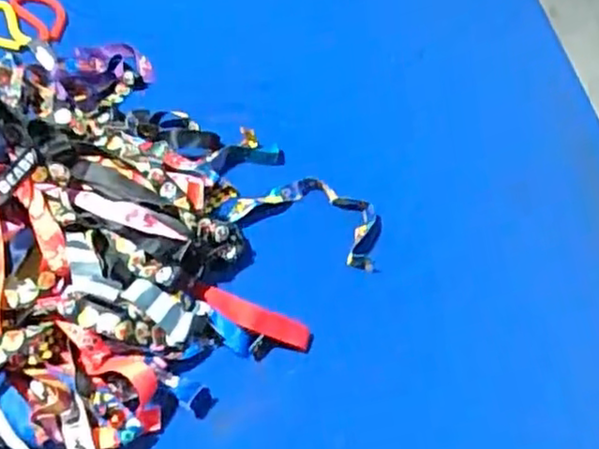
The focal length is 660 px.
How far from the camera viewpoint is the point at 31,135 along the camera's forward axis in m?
0.661

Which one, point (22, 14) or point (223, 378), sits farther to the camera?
point (22, 14)

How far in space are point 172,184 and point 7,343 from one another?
0.685ft

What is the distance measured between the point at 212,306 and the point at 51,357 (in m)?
0.138

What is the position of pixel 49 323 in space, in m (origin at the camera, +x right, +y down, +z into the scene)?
(-0.202, 0.080, 0.542)

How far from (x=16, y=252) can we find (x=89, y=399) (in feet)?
0.494

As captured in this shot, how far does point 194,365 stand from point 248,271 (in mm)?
114

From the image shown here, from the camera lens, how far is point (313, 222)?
68.3 centimetres

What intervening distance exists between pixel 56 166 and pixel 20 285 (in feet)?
0.411

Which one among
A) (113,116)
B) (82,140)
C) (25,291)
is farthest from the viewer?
(113,116)

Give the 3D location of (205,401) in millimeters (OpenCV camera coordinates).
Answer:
(-77, 146, 551)

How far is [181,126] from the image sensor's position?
29.65 inches

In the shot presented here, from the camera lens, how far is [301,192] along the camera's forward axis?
2.312ft

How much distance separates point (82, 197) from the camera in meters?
0.605

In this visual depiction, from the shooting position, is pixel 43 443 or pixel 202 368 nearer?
pixel 43 443

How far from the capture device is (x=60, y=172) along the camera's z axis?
0.629m

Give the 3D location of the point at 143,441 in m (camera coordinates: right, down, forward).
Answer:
(-0.124, 0.173, 0.532)

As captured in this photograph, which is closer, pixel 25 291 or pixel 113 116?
pixel 25 291

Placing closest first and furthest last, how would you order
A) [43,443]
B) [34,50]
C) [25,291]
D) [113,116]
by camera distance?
[43,443], [25,291], [113,116], [34,50]

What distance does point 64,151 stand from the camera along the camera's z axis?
641 mm

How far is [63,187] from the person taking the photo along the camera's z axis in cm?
62.4

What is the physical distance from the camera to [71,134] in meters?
0.647

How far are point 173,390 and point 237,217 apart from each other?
0.612 feet
